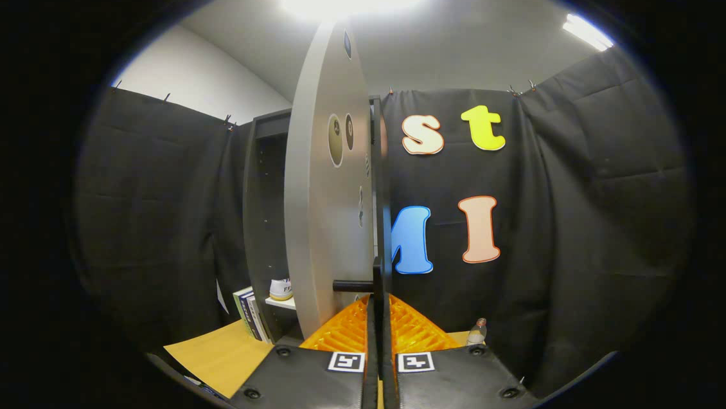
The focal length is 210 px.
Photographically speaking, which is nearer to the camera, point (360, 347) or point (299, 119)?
point (360, 347)

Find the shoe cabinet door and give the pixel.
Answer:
(324,182)

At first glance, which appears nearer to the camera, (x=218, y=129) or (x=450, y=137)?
(x=450, y=137)

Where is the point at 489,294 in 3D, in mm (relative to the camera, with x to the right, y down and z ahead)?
(490, 407, 650)

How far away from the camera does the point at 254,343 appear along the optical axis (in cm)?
56.9

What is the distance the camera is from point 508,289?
0.620m

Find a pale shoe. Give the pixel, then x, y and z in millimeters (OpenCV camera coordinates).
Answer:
[281,289], at (-230, 260, 504)

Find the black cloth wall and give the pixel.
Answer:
(578, 227)

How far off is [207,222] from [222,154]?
46.0cm

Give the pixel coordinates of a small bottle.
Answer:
[476, 332]

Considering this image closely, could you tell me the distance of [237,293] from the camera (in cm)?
61.4

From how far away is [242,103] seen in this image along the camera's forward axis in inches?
55.81

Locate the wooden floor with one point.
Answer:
(221, 355)

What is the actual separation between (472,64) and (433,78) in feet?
1.344

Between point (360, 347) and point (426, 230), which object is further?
point (426, 230)

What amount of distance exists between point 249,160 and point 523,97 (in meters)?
1.118

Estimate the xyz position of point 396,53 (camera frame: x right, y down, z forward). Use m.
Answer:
(0.220, -1.383, 1.233)

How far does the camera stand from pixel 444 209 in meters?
0.746

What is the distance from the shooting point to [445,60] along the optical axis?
4.019ft

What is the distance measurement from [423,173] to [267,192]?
0.559m

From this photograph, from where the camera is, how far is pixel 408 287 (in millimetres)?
751

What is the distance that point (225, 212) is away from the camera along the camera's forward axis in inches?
37.46

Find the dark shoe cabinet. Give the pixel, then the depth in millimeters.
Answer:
(263, 216), 541 millimeters
